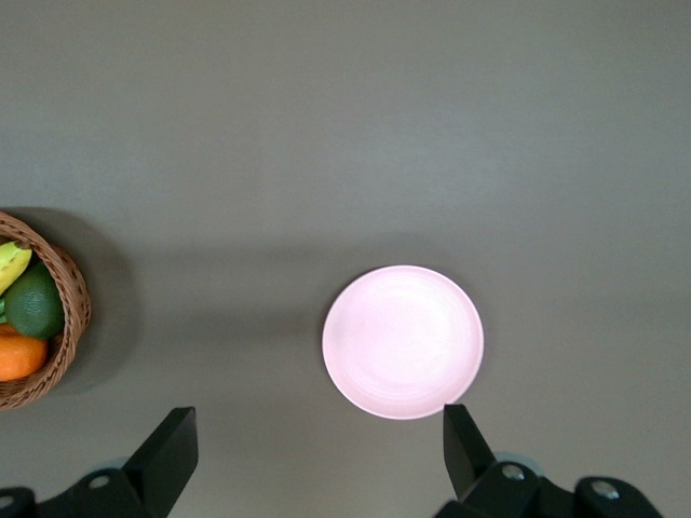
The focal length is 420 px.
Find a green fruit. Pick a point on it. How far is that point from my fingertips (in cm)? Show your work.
Where the fingertips would meet: pixel (320, 412), depth: about 16.4 cm
Green fruit: pixel (35, 313), depth: about 46.8 cm
Forward = object depth - fingertip depth = 46.8 - 16.4 = 30.4 cm
Right of the fingertips: about -34.4 cm
Down from the fingertips: about 0.0 cm
Straight-line distance = sqrt(forward^2 + right^2 + down^2) = sqrt(30.4^2 + (-34.4)^2 + 0.0^2) = 45.9 cm
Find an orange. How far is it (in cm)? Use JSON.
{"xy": [23, 353], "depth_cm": 48.4}
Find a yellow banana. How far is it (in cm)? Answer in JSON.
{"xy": [15, 254], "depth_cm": 44.8}
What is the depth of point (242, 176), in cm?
51.4
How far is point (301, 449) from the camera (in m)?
0.564
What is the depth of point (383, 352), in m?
0.534
